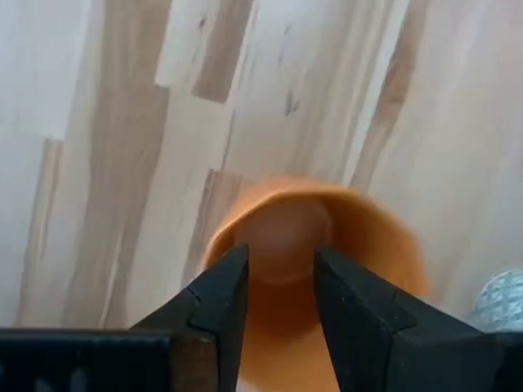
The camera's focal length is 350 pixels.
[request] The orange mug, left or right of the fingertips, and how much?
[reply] Roughly 1.4 centimetres to the right for the orange mug.
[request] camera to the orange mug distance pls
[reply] It's roughly 21.9 centimetres from the lens.
